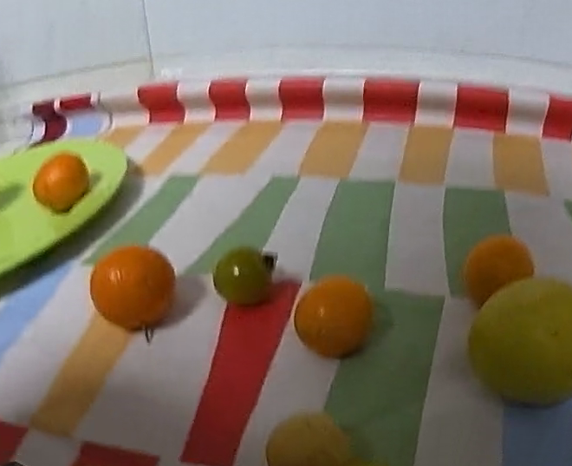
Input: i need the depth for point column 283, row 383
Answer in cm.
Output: 21.0 centimeters
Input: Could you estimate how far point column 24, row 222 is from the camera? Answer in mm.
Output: 358 millimeters
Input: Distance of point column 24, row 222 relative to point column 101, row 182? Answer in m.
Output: 0.064 meters
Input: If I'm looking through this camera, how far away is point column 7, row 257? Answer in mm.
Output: 305 millimeters
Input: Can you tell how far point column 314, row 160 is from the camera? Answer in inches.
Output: 15.3 inches
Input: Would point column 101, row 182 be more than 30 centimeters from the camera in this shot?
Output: yes
